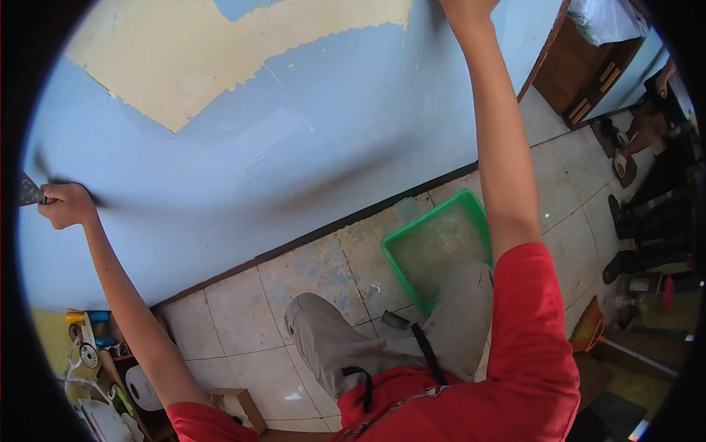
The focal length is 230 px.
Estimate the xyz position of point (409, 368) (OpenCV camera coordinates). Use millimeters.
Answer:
(110, 368, 478)

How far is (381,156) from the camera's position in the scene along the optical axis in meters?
0.498

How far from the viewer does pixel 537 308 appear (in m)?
0.160

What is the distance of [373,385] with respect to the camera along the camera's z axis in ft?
1.443

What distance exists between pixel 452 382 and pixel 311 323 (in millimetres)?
384

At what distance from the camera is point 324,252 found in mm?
901

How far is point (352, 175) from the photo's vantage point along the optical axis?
20.80 inches

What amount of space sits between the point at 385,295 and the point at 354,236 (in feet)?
0.859

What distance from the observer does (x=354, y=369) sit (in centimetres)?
47.9

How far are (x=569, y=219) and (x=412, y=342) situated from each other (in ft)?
3.299

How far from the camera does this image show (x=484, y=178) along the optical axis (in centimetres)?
24.6

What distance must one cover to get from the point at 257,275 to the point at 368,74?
931 millimetres

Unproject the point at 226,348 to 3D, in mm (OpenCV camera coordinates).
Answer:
(-728, 654, 878)

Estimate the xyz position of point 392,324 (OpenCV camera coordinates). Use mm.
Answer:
(101, 390, 806)

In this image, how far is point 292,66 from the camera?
0.201m

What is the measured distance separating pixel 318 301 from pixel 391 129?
1.588 feet

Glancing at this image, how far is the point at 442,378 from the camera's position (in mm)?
417

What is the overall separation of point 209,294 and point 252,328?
0.335 m
